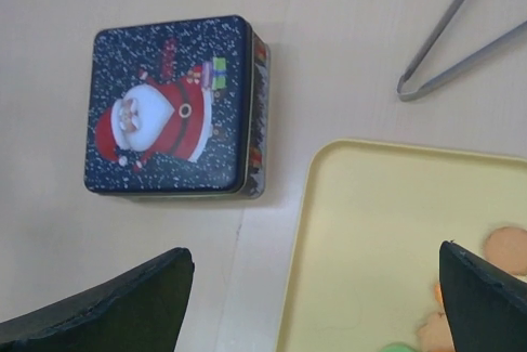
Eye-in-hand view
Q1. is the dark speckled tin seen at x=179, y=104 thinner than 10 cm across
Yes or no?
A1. No.

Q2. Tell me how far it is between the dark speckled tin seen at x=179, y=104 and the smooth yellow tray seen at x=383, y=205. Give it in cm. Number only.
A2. 21.3

